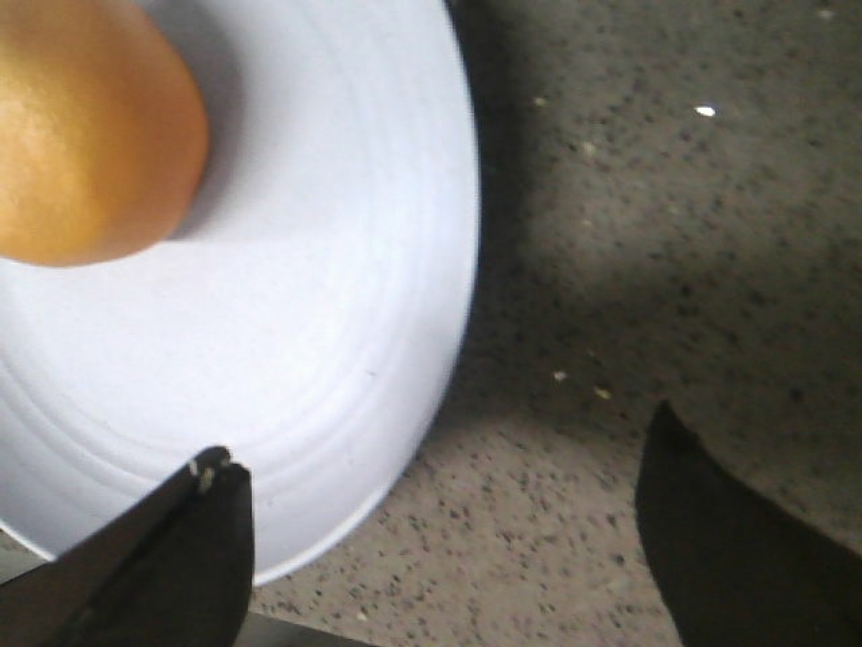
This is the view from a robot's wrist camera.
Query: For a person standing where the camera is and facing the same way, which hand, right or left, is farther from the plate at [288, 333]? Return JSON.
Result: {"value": "right"}
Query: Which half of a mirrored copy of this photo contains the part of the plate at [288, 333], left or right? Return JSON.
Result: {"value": "right"}
